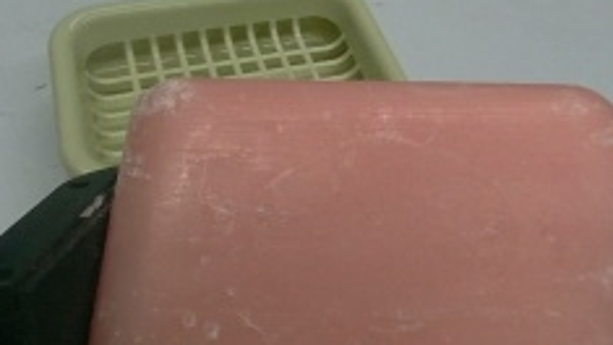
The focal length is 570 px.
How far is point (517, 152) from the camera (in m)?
0.08
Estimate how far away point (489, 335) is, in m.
0.07
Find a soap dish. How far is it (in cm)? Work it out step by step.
Location: (215, 58)
Edge pixels: (52, 101), (367, 7)
Span in pixels = √((367 - 52)² + (101 - 7)²) = 329 px
True span ≈ 12.3 cm
Depth = focal length × true span / span in pixels = 570 × 12.3 / 329 = 21.3 cm
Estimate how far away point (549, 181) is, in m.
0.08
